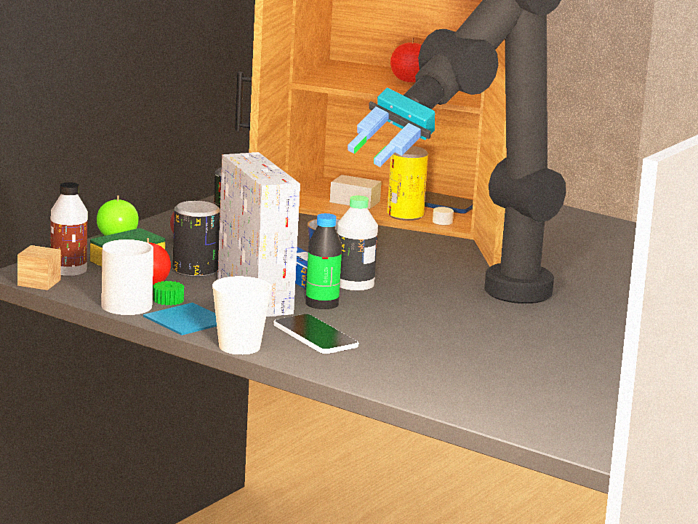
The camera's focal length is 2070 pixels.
<question>Please report the distance between the lens and point x=325, y=346. [feet] Roughly is fine. Write numbers in words.</question>
<answer>Ten feet</answer>
<question>what depth is the mug at x=127, y=276 at
[feet] Roughly is fine. Write numbers in words.</question>
<answer>Ten feet</answer>
<question>Which is farther out, point x=434, y=160 or the bottle at x=70, y=230?</question>
<answer>Point x=434, y=160</answer>
<question>What is the distance between the camera and the gear at x=168, y=292, in feet? Roughly is fine. Write numbers in words.</question>
<answer>Eleven feet</answer>
<question>Is the separation between the block at x=38, y=267 and the camera under 8 feet?</question>
<answer>No</answer>
<question>How far back from the lens is point x=241, y=316, in feet? Roughly is fine. Write numbers in words.</question>
<answer>Ten feet</answer>
<question>Point x=251, y=118 — depth, in feet? Roughly is fine. Write numbers in words.</question>
<answer>Eleven feet</answer>
